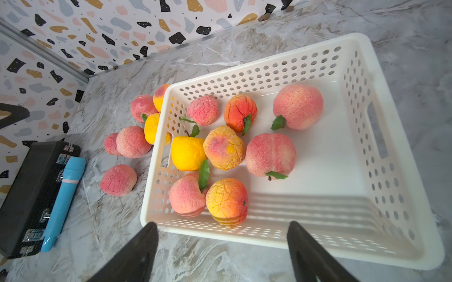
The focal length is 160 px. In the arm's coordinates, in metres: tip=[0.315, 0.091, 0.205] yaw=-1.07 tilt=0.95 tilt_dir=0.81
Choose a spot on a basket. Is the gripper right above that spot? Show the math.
Basket: pixel (352, 193)
Where the gripper would land: (270, 222)
Offset right in the picture ≈ 0.119 m
Offset up in the picture ≈ 0.036 m
Picture right, in the arm's axes = (cos(yaw), sin(yaw)) = (cos(-1.07), sin(-1.07)) = (0.480, -0.877)
Picture up, in the arm's axes = (-sin(yaw), cos(yaw)) = (0.877, 0.480)
Move = offset right × picture right + offset up × picture up = 0.119 × (0.480, -0.877) + 0.036 × (0.877, 0.480) = (0.089, -0.087) m
Goal = tip + move = (0.315, 0.091) + (0.089, -0.087) = (0.404, 0.004) m
Distance to move = √(0.089² + (-0.087)²) = 0.124 m
Lined up (within 0.02 m)? 0.124 ≥ 0.02, so no
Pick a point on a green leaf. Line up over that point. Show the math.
Green leaf: pixel (204, 169)
Where the gripper would land: (270, 222)
Offset right in the picture ≈ -0.097 m
Offset up in the picture ≈ 0.078 m
Picture right, in the arm's axes = (cos(yaw), sin(yaw)) = (cos(-1.07), sin(-1.07)) = (0.480, -0.877)
Picture up, in the arm's axes = (-sin(yaw), cos(yaw)) = (0.877, 0.480)
Move = offset right × picture right + offset up × picture up = -0.097 × (0.480, -0.877) + 0.078 × (0.877, 0.480) = (0.022, 0.123) m
Goal = tip + move = (0.315, 0.091) + (0.022, 0.123) = (0.337, 0.214) m
Distance to move = √(0.022² + 0.123²) = 0.125 m
Lined up already (within 0.02 m)? 0.125 ≥ 0.02, so no
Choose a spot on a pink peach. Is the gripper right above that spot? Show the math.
Pink peach: pixel (118, 181)
Where the gripper would land: (270, 222)
Offset right in the picture ≈ -0.303 m
Offset up in the picture ≈ 0.071 m
Picture right, in the arm's axes = (cos(yaw), sin(yaw)) = (cos(-1.07), sin(-1.07)) = (0.480, -0.877)
Picture up, in the arm's axes = (-sin(yaw), cos(yaw)) = (0.877, 0.480)
Move = offset right × picture right + offset up × picture up = -0.303 × (0.480, -0.877) + 0.071 × (0.877, 0.480) = (-0.083, 0.300) m
Goal = tip + move = (0.315, 0.091) + (-0.083, 0.300) = (0.232, 0.391) m
Distance to move = √((-0.083)² + 0.300²) = 0.311 m
Lined up (within 0.02 m)? 0.311 ≥ 0.02, so no
